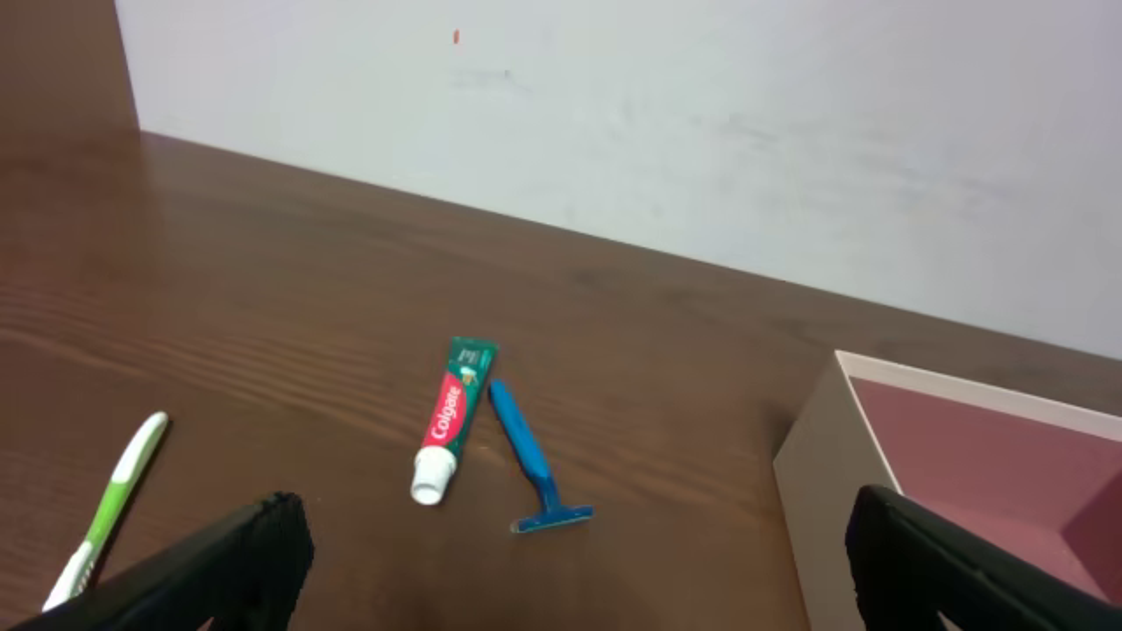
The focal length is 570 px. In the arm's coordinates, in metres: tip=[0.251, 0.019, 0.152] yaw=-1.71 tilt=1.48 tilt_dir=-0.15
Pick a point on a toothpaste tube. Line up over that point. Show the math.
Toothpaste tube: at (449, 421)
Where the gripper would land: below the picture
Offset right in the picture: about -0.035 m
Offset up in the picture: about 0.174 m
Picture right, in the arm's axes = (cos(yaw), sin(yaw)) = (cos(-1.71), sin(-1.71)) = (-0.139, -0.990)
Picture up, in the arm's axes = (-sin(yaw), cos(yaw)) = (0.990, -0.139)
Move = offset right * picture right + offset up * picture up = -0.035 * (-0.139, -0.990) + 0.174 * (0.990, -0.139) = (0.177, 0.010) m
New position = tip + move = (0.251, 0.019) + (0.177, 0.010) = (0.428, 0.029) m
Distance to move = sqrt(0.177^2 + 0.010^2) = 0.177 m
Lined up before moving (within 0.02 m)? 0.177 >= 0.02, so no
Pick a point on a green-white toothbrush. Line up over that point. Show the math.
Green-white toothbrush: at (107, 509)
Where the gripper would land: below the picture
Offset right in the picture: about -0.174 m
Offset up in the picture: about 0.104 m
Picture right, in the arm's axes = (cos(yaw), sin(yaw)) = (cos(-1.71), sin(-1.71)) = (-0.139, -0.990)
Picture up, in the arm's axes = (-sin(yaw), cos(yaw)) = (0.990, -0.139)
Move = offset right * picture right + offset up * picture up = -0.174 * (-0.139, -0.990) + 0.104 * (0.990, -0.139) = (0.127, 0.158) m
New position = tip + move = (0.251, 0.019) + (0.127, 0.158) = (0.378, 0.177) m
Distance to move = sqrt(0.127^2 + 0.158^2) = 0.203 m
Lined up before moving (within 0.02 m)? 0.203 >= 0.02, so no
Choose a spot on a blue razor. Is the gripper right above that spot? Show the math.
Blue razor: at (532, 460)
Where the gripper would land: below the picture
Offset right in the picture: about 0.012 m
Offset up in the picture: about 0.158 m
Picture right, in the arm's axes = (cos(yaw), sin(yaw)) = (cos(-1.71), sin(-1.71)) = (-0.139, -0.990)
Picture up, in the arm's axes = (-sin(yaw), cos(yaw)) = (0.990, -0.139)
Move = offset right * picture right + offset up * picture up = 0.012 * (-0.139, -0.990) + 0.158 * (0.990, -0.139) = (0.155, -0.034) m
New position = tip + move = (0.251, 0.019) + (0.155, -0.034) = (0.406, -0.015) m
Distance to move = sqrt(0.155^2 + (-0.034)^2) = 0.159 m
Lined up (within 0.02 m)? 0.159 >= 0.02, so no
